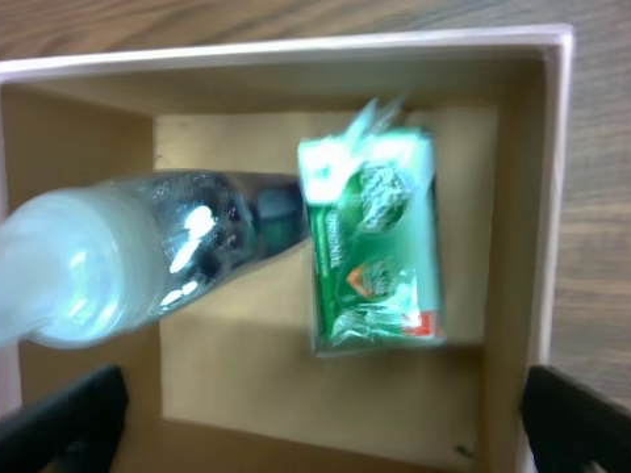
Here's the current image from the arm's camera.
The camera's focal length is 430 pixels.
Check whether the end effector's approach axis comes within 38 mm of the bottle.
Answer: no
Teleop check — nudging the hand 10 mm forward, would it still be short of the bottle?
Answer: yes
